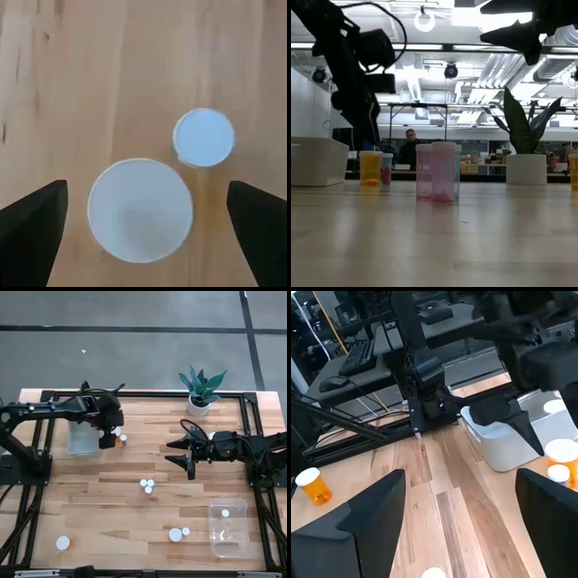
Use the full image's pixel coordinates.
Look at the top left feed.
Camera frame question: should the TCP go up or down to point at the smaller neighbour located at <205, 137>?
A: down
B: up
B
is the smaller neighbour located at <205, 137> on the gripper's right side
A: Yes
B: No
A
